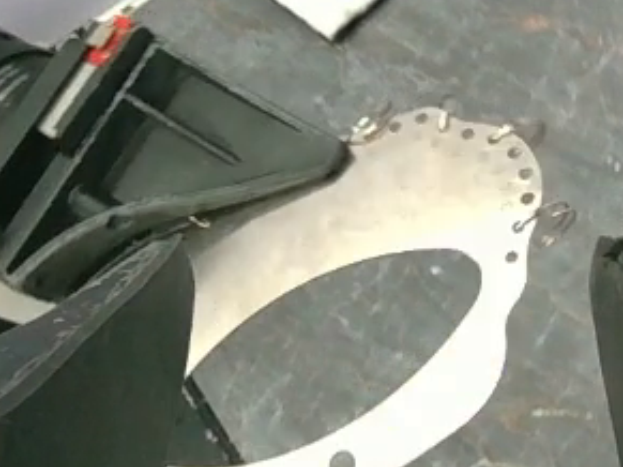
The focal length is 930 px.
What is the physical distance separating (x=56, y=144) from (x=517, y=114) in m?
0.367

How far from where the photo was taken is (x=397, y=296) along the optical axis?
1.890ft

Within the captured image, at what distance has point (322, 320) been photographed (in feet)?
1.924

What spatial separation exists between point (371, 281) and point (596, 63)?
8.39 inches

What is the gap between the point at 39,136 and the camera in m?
0.325

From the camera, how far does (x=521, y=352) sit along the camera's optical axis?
53.4cm

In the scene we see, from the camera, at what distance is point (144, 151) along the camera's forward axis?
0.332m

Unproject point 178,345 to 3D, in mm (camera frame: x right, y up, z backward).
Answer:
(-19, -17, -144)

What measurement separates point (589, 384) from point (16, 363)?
0.460 meters

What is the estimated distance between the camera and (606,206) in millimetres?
556

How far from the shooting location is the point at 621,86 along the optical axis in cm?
59.1

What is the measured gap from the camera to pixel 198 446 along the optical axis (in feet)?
1.890

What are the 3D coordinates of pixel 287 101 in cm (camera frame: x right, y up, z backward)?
(-1.6, 9.7, -68.0)

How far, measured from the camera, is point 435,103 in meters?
0.635

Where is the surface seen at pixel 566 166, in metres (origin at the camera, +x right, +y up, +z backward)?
(0.164, 0.043, -0.579)

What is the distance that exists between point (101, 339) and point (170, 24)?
0.682 metres

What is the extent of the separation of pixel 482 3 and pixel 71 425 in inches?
24.12
